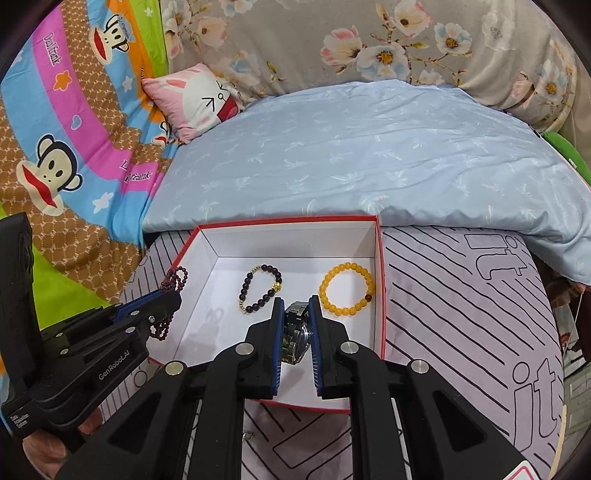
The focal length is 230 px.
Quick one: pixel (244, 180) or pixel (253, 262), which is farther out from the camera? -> Pixel (244, 180).
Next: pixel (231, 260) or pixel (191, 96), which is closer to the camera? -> Pixel (231, 260).
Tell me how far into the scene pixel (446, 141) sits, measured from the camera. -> 15 in.
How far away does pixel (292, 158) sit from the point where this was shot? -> 17 in.
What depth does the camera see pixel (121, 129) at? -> 19 in.
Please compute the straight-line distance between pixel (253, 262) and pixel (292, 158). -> 9 in.
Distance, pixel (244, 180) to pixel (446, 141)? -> 17 in.
